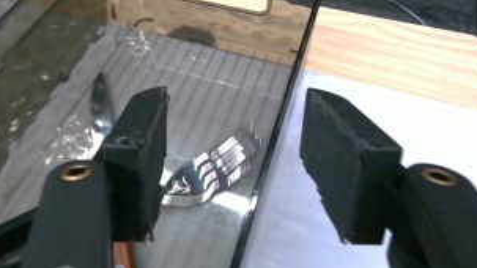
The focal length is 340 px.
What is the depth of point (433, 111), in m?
0.227
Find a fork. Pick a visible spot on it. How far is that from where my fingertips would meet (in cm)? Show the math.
Where the fingertips would meet: at (228, 108), depth ≈ 11.2 cm
Fork: at (211, 171), depth ≈ 21.3 cm
Ahead = object depth - fingertip depth = 21.3 - 11.2 = 10.1 cm
Right of the fingertips ≈ -0.2 cm
Down from the fingertips ≈ 4.5 cm
Total distance = √(ahead² + right² + down²) = √(10.1² + (-0.2)² + 4.5²) = 11.1 cm
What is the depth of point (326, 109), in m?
0.088
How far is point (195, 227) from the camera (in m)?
0.194
